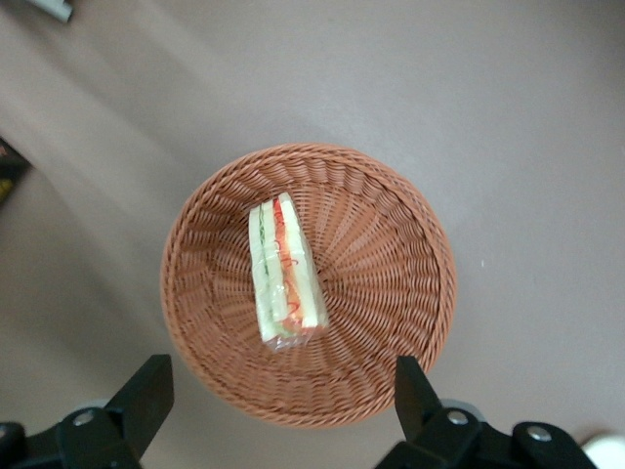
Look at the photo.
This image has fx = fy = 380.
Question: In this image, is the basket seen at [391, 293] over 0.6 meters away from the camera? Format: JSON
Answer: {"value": false}

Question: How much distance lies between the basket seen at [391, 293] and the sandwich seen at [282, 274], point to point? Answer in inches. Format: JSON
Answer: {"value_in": 5.6}

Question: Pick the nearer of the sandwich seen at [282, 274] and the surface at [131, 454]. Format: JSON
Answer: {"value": "surface at [131, 454]"}

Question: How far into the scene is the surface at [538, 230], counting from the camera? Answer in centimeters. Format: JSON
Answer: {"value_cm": 41.0}

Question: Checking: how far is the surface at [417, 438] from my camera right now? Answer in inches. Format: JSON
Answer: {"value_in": 3.7}

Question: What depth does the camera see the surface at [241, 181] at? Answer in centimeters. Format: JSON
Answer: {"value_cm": 37.0}

